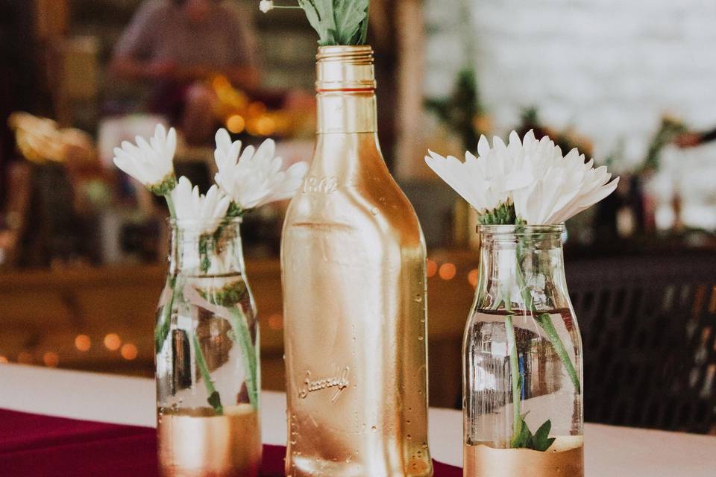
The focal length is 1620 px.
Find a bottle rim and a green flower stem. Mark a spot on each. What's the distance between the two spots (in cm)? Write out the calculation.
Bottle rim: at (520, 229), depth: about 80.6 cm
Green flower stem: at (546, 323), depth: about 80.9 cm
Offset across the image: about 4.9 cm
Depth offset = 80.9 - 80.6 = 0.3 cm
Total distance = sqrt(offset across the image^2 + depth offset^2) = sqrt(4.9^2 + 0.3^2) = 4.9 cm
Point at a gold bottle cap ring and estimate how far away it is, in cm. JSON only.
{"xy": [344, 68], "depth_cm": 85.7}
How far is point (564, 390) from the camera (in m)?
0.810
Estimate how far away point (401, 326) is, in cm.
84.4
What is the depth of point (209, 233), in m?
0.892
